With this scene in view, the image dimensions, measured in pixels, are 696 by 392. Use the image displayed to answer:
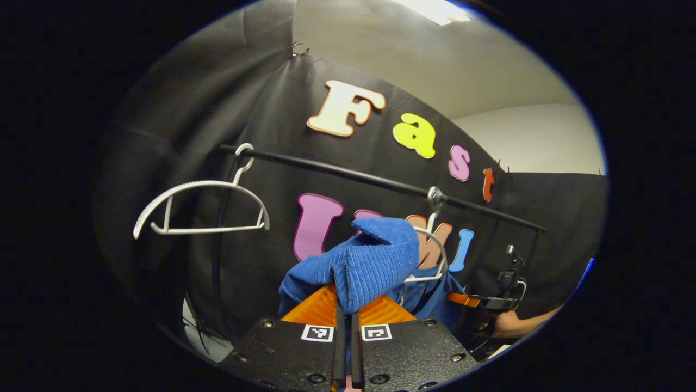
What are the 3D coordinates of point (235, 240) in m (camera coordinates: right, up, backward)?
(-0.359, -0.152, -0.462)

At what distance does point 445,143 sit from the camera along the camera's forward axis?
0.76 meters

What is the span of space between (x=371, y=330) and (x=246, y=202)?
539 millimetres

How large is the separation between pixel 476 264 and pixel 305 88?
4.375ft

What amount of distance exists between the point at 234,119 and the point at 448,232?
101.3 cm

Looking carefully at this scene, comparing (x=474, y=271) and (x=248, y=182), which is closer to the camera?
(x=248, y=182)

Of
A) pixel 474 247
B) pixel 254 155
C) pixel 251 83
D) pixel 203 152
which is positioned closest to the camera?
pixel 254 155

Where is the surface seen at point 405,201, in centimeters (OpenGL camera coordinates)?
(23.1, -0.8, -65.6)

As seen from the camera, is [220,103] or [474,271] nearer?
[220,103]

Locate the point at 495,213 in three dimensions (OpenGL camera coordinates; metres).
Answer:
(0.318, -0.035, -0.271)

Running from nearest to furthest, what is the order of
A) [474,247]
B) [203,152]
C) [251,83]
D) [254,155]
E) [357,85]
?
[254,155] < [203,152] < [251,83] < [357,85] < [474,247]

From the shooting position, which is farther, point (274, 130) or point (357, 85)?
point (357, 85)

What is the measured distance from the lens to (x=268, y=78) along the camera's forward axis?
1.690 ft

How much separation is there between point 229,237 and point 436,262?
0.84 metres

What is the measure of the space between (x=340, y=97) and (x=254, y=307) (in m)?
0.99

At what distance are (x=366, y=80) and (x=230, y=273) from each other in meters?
1.08

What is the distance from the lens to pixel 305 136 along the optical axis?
568mm

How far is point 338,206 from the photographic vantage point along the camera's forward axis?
0.57 meters

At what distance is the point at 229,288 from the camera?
430 millimetres

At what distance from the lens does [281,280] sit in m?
0.50

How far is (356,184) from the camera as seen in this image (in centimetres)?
59.9

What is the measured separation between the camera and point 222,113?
0.35 m

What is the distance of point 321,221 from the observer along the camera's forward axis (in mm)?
550
